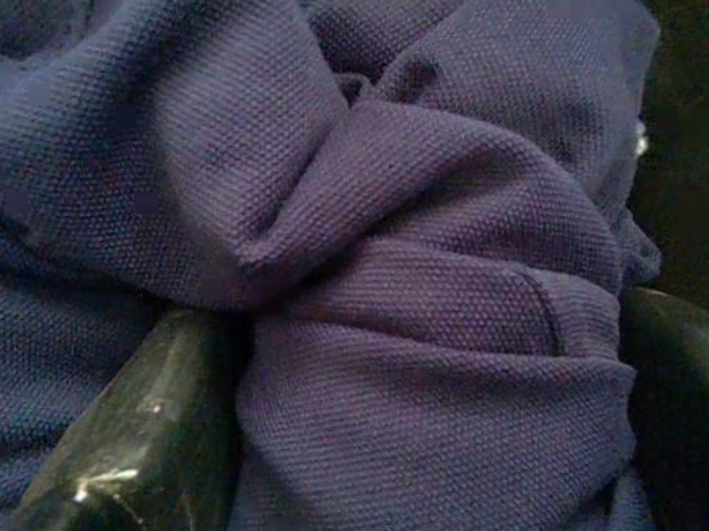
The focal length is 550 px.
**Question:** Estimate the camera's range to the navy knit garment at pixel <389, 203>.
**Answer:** 2.5 inches

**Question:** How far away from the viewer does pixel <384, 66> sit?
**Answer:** 3.0 inches

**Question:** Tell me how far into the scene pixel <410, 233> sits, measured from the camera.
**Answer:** 2.6 inches

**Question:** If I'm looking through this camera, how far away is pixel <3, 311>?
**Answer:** 2.9 inches

